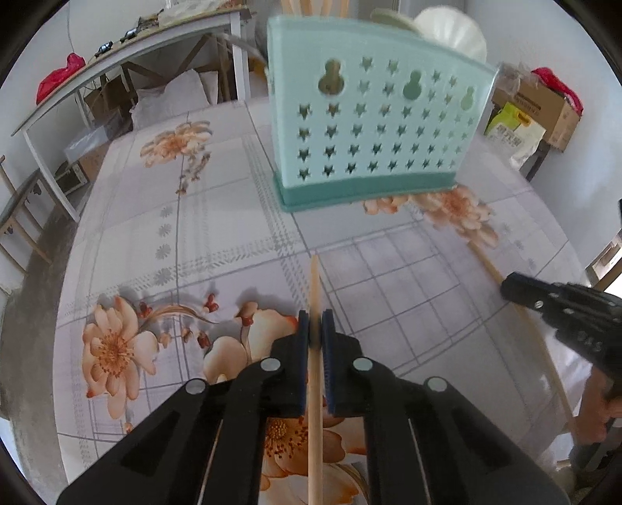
Where in the image can you see a teal holder?
Answer: <373, 128>
The floral worktop located at <194, 217> — depth?
Answer: Roughly 198 millimetres from the viewpoint.
Find a chopstick. Give the pixel, then the depth in millimeters.
Answer: <314, 373>, 118 millimetres
